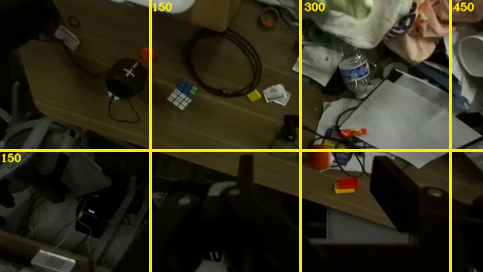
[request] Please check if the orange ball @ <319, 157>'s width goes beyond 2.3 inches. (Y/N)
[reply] Y.
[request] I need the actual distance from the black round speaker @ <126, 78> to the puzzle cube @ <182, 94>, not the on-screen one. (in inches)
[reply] 6.0 inches.
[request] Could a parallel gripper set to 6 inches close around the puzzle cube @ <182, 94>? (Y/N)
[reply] Y.
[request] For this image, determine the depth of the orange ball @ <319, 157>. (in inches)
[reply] 38.2 inches.
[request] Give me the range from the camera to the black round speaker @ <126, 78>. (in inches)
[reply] 32.9 inches.
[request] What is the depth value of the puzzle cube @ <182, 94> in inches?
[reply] 34.9 inches.
